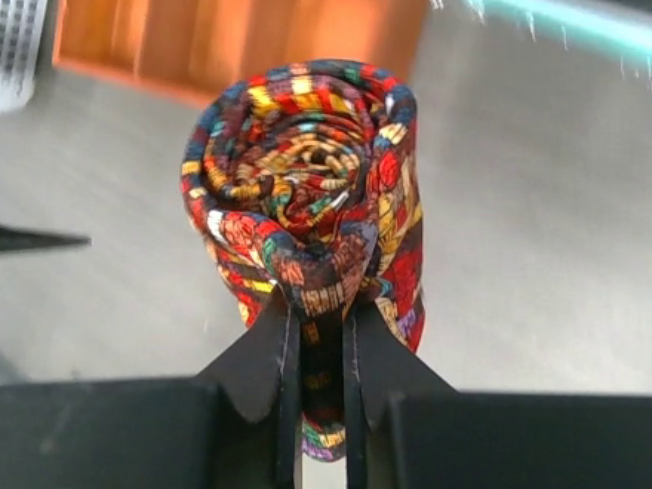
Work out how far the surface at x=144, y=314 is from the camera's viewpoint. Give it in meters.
That's 0.475 meters.

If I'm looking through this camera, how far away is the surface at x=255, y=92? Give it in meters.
I'd say 0.157 meters.

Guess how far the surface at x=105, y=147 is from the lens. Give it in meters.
Approximately 0.476 meters.

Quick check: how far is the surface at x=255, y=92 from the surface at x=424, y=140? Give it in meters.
~0.199 meters

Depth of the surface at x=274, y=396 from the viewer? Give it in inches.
The surface at x=274, y=396 sits about 3.1 inches away.

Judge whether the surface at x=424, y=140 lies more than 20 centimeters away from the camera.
yes

